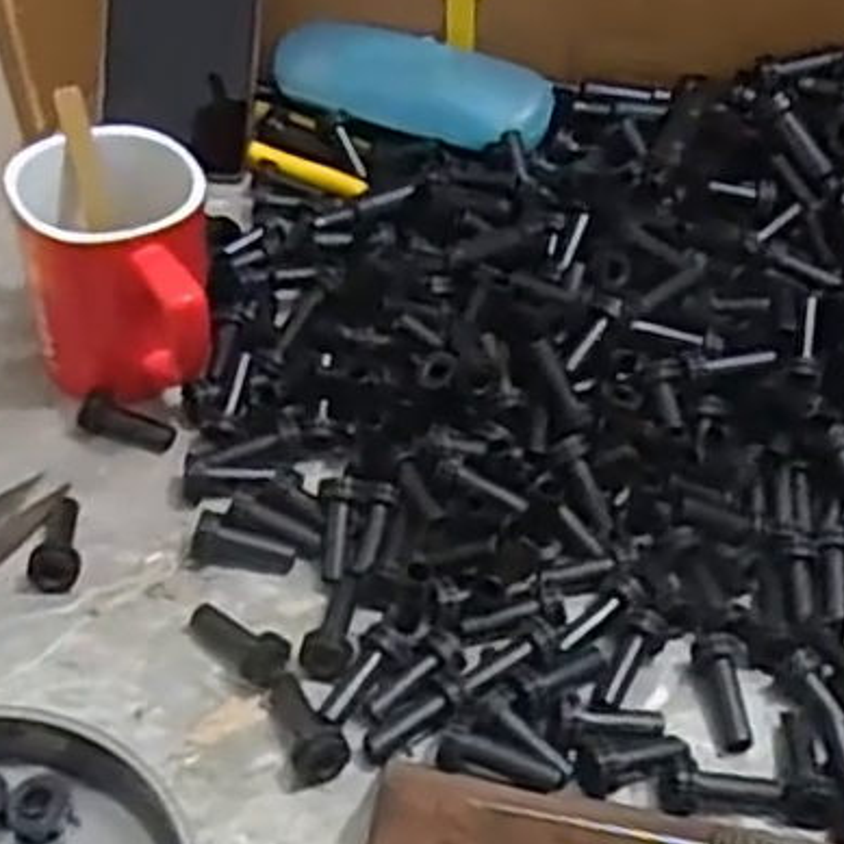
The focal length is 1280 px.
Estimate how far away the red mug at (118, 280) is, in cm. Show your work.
Endpoints: (122, 124), (122, 402)
Actual size ≈ 11.2 cm
Size in pixels = 402 − 124 = 278 px
Depth = focal length × actual size / size in pixels = 1280 × 11.2 / 278 = 51.6 cm
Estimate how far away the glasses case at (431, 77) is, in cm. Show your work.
Endpoints: (276, 45), (550, 123)
Actual size ≈ 14.7 cm
Size in pixels = √((550 − 276)² + (123 − 45)²) = 285 px
Depth = focal length × actual size / size in pixels = 1280 × 14.7 / 285 = 66.0 cm
